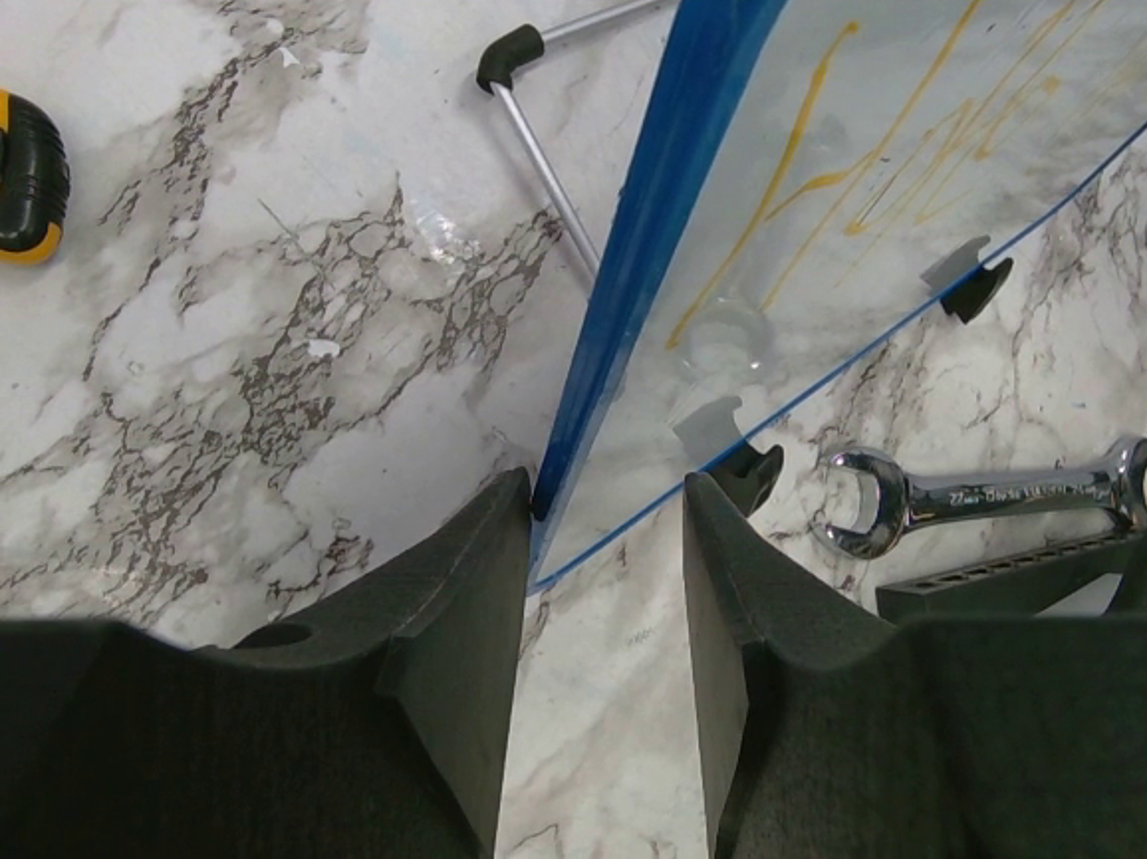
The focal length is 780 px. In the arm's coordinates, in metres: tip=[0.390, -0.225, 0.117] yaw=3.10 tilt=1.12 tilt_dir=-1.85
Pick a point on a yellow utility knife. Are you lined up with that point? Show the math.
Yellow utility knife: pixel (32, 155)
Where the gripper would land, going straight down: (478, 509)
Offset right in the picture ≈ -0.115 m
Offset up in the picture ≈ 0.079 m
Picture right, in the arm's axes = (cos(yaw), sin(yaw)) = (cos(3.10), sin(3.10)) = (-0.999, 0.042)
Picture up, in the arm's axes = (-sin(yaw), cos(yaw)) = (-0.042, -0.999)
Move = offset right × picture right + offset up × picture up = -0.115 × (-0.999, 0.042) + 0.079 × (-0.042, -0.999) = (0.112, -0.084) m
Goal = tip + move = (0.390, -0.225) + (0.112, -0.084) = (0.502, -0.309) m
Distance to move = √(0.112² + (-0.084)²) = 0.140 m
Lined up (within 0.02 m)? 0.140 ≥ 0.02, so no
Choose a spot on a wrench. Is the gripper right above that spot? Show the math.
Wrench: pixel (1108, 483)
Where the gripper would land, going straight down: (478, 509)
Offset right in the picture ≈ 0.295 m
Offset up in the picture ≈ 0.018 m
Picture right, in the arm's axes = (cos(yaw), sin(yaw)) = (cos(3.10), sin(3.10)) = (-0.999, 0.042)
Picture up, in the arm's axes = (-sin(yaw), cos(yaw)) = (-0.042, -0.999)
Move = offset right × picture right + offset up × picture up = 0.295 × (-0.999, 0.042) + 0.018 × (-0.042, -0.999) = (-0.295, -0.006) m
Goal = tip + move = (0.390, -0.225) + (-0.295, -0.006) = (0.095, -0.231) m
Distance to move = √((-0.295)² + (-0.006)²) = 0.295 m
Lined up (within 0.02 m)? 0.295 ≥ 0.02, so no
